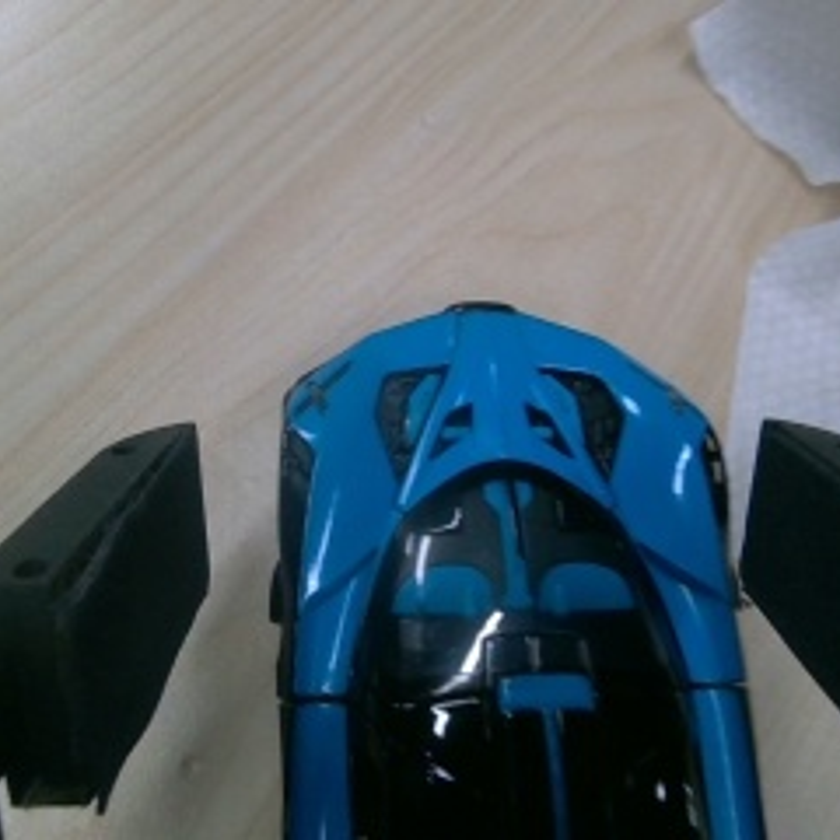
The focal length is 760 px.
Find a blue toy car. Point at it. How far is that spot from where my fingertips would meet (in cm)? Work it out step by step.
Where the fingertips would meet: at (467, 470), depth ≈ 11.4 cm
Blue toy car: at (502, 600), depth ≈ 10.4 cm
Ahead = object depth − fingertip depth = 10.4 − 11.4 = -1.0 cm
Right of the fingertips ≈ 0.4 cm
Down from the fingertips ≈ 1.7 cm
Total distance = √(ahead² + right² + down²) = √((-1.0)² + 0.4² + 1.7²) = 2.0 cm
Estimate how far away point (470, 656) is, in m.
0.097
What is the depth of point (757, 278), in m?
0.153
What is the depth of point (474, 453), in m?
0.113
